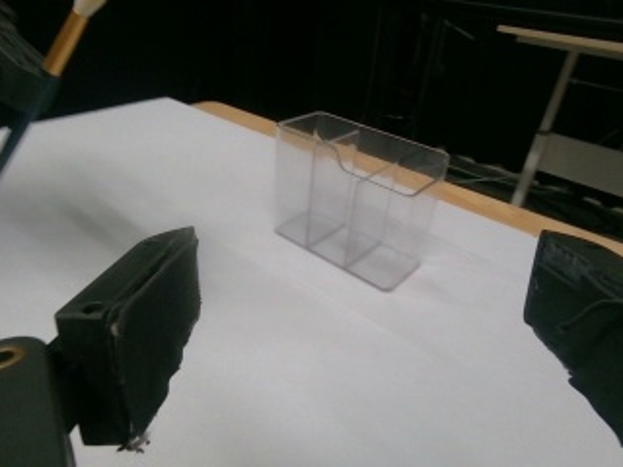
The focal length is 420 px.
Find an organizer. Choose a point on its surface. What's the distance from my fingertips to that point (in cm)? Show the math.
Where the fingertips would meet: at (353, 257), depth ≈ 11.2 cm
Organizer: at (331, 178), depth ≈ 31.9 cm
Ahead = object depth − fingertip depth = 31.9 − 11.2 = 20.7 cm
Right of the fingertips ≈ 0.0 cm
Down from the fingertips ≈ -4.8 cm
Total distance = √(ahead² + right² + down²) = √(20.7² + 0.0² + (-4.8)²) = 21.2 cm
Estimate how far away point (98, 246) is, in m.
0.349
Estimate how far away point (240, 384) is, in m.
0.249
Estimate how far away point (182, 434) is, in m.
0.219
